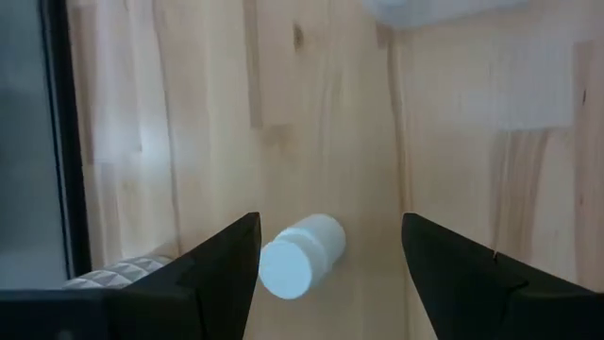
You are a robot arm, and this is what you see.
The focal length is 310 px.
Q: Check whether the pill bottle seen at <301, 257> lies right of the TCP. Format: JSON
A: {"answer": false}
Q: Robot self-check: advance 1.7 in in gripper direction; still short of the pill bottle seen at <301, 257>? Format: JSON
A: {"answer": true}
